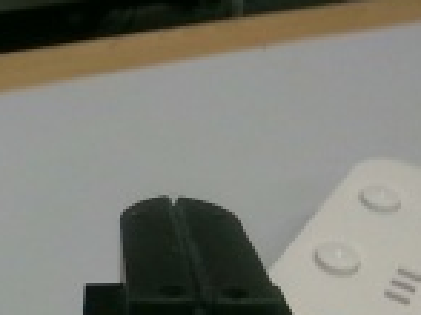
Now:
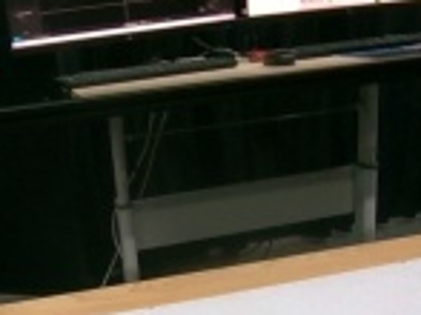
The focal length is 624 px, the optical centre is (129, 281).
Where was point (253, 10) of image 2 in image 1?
out of view
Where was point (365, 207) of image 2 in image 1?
out of view
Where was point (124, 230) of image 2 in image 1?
out of view
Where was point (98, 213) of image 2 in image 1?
out of view
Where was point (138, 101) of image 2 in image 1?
out of view
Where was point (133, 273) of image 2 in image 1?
out of view
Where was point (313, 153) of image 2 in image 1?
out of view
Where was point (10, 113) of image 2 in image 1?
out of view
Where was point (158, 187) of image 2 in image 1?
out of view
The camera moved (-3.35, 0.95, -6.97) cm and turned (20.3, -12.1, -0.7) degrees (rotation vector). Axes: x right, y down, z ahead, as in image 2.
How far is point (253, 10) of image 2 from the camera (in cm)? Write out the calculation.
Same point in image 1: out of view, so can't triangulate
Depth ≈ 176.1 cm
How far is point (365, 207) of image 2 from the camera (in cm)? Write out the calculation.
Same point in image 1: out of view, so can't triangulate
Depth ≈ 198.9 cm
